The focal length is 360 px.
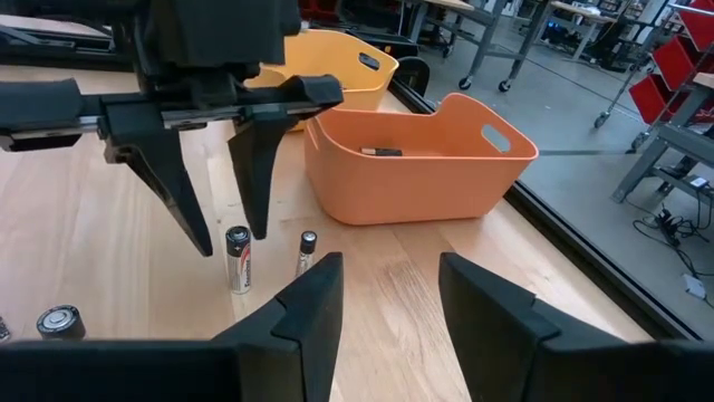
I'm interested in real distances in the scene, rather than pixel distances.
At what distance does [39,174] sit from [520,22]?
522.2cm

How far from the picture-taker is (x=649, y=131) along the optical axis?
3317mm

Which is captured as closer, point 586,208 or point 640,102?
point 586,208

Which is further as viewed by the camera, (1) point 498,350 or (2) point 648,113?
(2) point 648,113

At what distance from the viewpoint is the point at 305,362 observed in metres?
0.062

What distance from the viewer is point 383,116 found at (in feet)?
1.273

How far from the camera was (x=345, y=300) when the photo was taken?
0.824 ft

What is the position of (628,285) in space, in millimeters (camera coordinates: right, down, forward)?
(225, 69, 301)

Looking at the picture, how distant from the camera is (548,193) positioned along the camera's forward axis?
2276 mm

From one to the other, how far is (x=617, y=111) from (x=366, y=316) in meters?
4.796

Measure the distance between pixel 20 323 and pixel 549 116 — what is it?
13.005ft

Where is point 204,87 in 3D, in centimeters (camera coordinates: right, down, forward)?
(-8.1, -6.0, 18.9)

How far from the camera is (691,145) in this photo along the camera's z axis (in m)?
2.090

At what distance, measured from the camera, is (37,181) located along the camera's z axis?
277 mm

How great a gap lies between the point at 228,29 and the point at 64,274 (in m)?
0.185

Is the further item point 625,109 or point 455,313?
point 625,109

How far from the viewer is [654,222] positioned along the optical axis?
2.265 m

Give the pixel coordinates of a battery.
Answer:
(382, 151)
